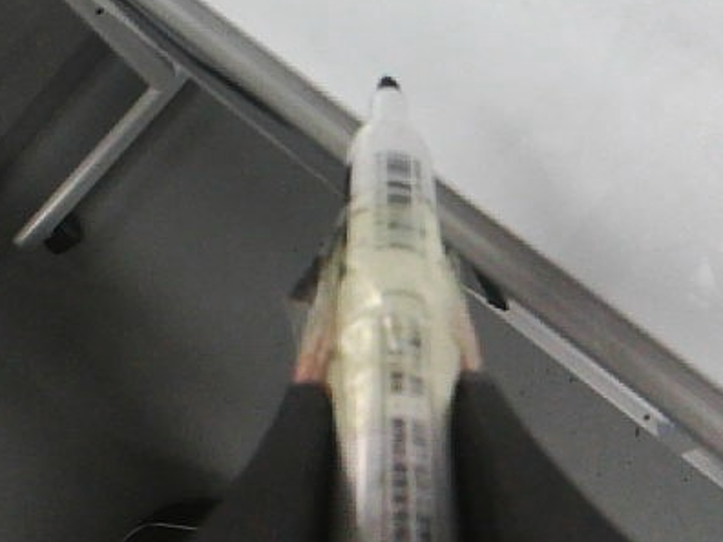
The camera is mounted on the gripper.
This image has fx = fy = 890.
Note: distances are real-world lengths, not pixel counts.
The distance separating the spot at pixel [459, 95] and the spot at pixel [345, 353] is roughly 17.1 cm.
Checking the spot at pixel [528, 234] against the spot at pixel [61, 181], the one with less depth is the spot at pixel [528, 234].
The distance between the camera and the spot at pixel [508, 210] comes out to 27.8 cm.
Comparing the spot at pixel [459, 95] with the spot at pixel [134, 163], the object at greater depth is the spot at pixel [134, 163].
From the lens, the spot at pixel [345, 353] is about 11.0 cm away.
